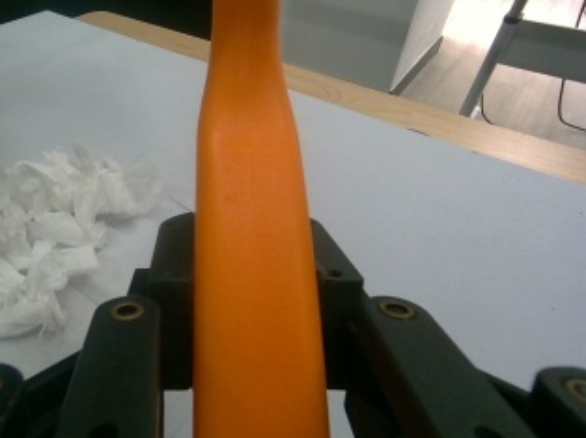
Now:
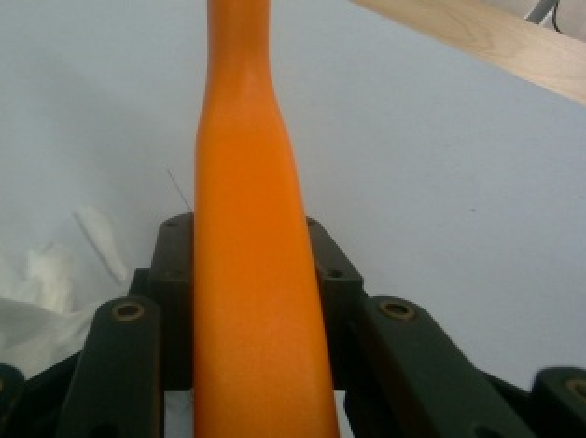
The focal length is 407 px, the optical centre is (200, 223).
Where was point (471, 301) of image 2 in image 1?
hidden
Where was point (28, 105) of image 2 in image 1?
[78, 125]
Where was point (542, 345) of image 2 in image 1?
[322, 201]
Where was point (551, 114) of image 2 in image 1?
[353, 121]
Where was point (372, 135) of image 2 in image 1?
hidden
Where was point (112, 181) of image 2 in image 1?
[121, 152]
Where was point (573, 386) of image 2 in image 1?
on the gripper
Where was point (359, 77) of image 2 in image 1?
hidden
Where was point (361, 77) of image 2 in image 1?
hidden
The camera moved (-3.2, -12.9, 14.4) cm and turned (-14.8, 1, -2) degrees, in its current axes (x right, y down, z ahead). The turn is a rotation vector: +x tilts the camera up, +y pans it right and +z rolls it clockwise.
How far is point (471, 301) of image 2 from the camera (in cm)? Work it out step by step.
Same point in image 1: hidden, so can't triangulate
Depth ~ 14.6 cm
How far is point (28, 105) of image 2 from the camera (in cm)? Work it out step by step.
Same point in image 1: (78, 125)
Lens distortion: small
With the camera's turn undone = (78, 125) rotated by (14.8, -1, 2) degrees = (63, -3)
Shift in y = -3 - 105 = -108 px
Pixels from centre = -3 - 223 = -226 px
Depth = (focal length * move down - pixels from centre * move ahead) / shift = (407 * (-12.9) - (-226) * 14.4) / (-108) = (-5250.3 - (-3254.4)) / (-108) = -1995.9 / (-108) = 18.5 cm
